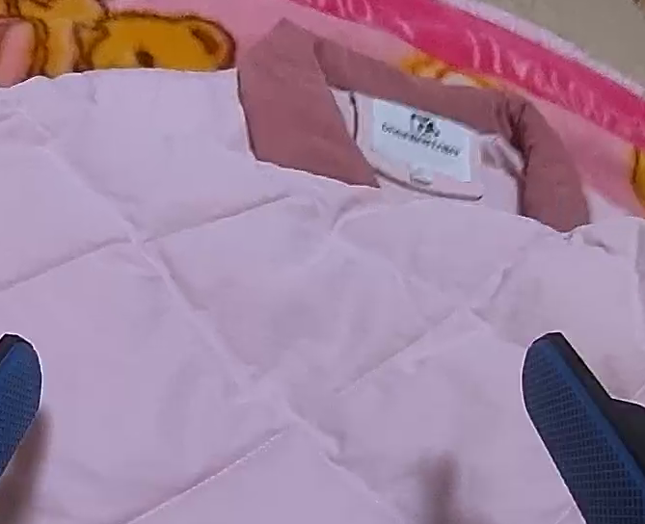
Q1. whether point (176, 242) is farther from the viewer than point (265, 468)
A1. Yes

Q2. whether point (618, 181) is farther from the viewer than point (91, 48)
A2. Yes

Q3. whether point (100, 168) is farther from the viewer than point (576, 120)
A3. No

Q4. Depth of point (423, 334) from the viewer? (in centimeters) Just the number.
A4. 18.5

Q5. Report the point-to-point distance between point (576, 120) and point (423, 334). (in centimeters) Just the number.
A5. 38.6

